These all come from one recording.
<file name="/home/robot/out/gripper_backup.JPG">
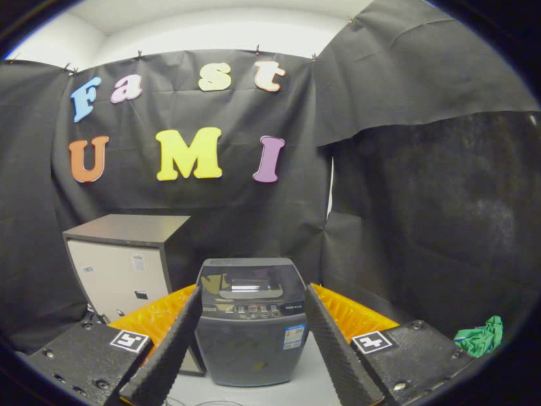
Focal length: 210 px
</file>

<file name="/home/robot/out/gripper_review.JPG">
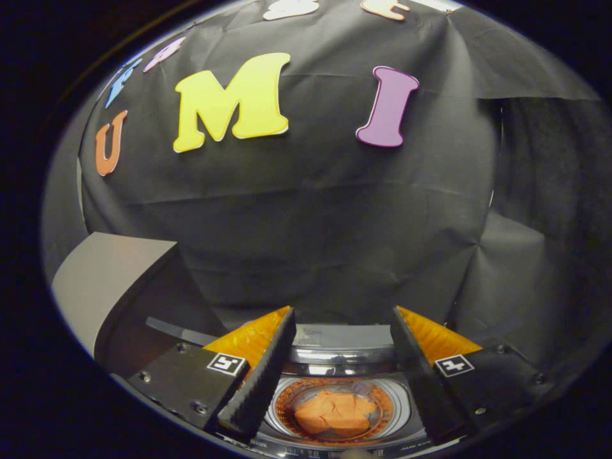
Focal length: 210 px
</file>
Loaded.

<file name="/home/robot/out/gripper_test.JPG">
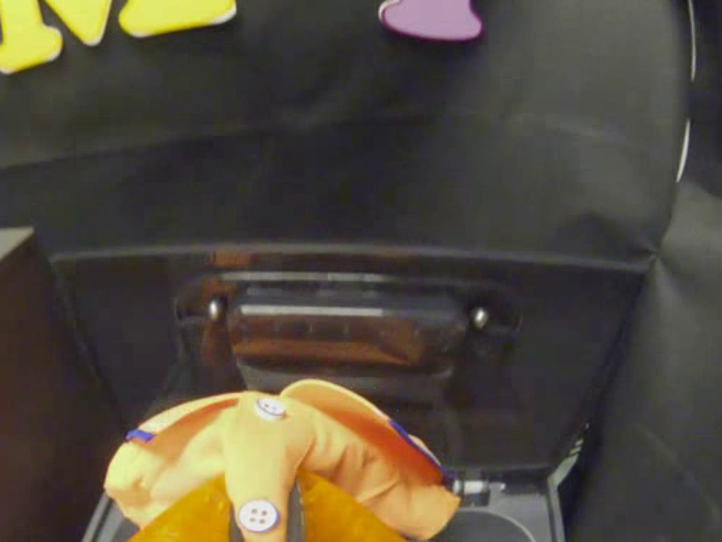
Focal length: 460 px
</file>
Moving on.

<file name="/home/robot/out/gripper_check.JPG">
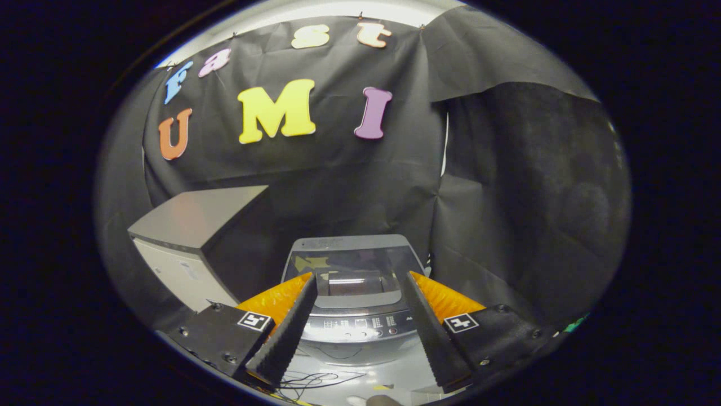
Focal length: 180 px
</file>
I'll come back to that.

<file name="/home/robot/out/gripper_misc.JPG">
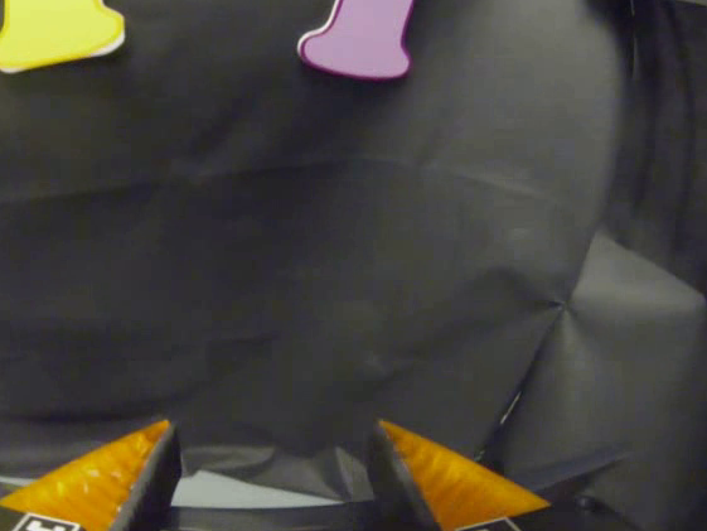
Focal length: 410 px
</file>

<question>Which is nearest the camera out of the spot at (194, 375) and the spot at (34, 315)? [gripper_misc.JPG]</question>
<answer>spot at (34, 315)</answer>
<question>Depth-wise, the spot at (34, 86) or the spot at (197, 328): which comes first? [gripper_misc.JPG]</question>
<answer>spot at (34, 86)</answer>
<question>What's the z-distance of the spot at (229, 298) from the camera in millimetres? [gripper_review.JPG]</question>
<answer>780</answer>
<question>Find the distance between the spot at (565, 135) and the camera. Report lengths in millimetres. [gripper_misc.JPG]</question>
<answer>418</answer>
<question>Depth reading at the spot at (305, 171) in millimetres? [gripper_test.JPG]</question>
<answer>621</answer>
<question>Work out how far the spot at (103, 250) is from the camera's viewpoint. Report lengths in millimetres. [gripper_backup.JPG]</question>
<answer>435</answer>
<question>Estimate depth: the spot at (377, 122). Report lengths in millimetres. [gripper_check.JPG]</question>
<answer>752</answer>
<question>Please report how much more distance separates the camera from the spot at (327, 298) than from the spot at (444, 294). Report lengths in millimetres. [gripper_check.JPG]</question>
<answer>259</answer>
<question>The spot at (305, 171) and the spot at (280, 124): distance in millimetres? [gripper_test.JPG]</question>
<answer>84</answer>
